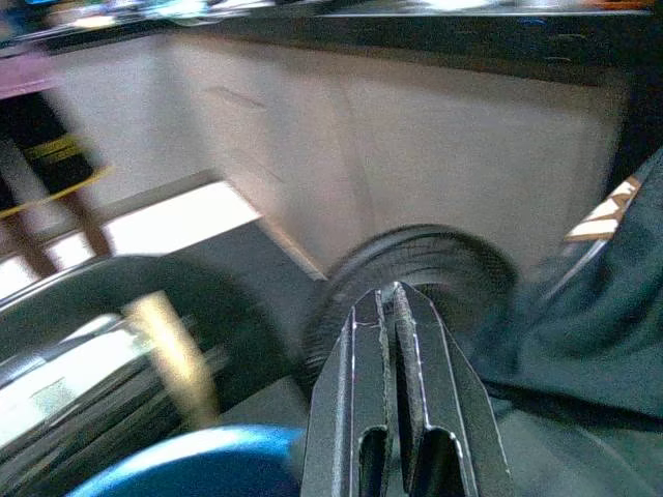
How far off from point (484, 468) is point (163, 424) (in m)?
0.316

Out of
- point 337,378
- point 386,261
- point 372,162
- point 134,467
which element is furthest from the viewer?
point 372,162

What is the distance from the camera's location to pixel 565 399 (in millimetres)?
170

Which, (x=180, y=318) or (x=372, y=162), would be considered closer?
(x=180, y=318)

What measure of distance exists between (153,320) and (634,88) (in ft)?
1.576

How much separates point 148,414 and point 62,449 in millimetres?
56

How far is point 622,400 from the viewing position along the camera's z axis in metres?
0.158

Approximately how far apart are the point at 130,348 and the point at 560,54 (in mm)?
495

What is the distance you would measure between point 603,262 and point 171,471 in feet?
0.967

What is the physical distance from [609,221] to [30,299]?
0.410 metres

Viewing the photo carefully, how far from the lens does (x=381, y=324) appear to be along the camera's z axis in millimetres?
89

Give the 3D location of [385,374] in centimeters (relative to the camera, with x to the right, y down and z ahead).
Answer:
(0.9, 2.3, 7.7)

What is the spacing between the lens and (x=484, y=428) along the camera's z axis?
68 millimetres

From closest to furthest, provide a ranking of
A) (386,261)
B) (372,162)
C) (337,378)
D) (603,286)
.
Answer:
(337,378), (603,286), (386,261), (372,162)

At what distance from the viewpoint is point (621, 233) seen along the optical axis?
20.7 cm

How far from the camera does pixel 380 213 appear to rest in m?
0.929

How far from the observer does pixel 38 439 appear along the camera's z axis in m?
0.287

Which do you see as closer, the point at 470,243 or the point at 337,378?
the point at 337,378

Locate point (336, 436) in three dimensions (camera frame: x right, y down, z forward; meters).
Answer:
(0.000, 0.031, 0.069)

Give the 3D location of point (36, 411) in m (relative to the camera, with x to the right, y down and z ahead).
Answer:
(-0.209, 0.116, 0.296)

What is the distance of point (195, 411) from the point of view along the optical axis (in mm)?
332

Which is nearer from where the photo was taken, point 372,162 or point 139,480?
point 139,480

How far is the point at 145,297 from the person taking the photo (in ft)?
1.216
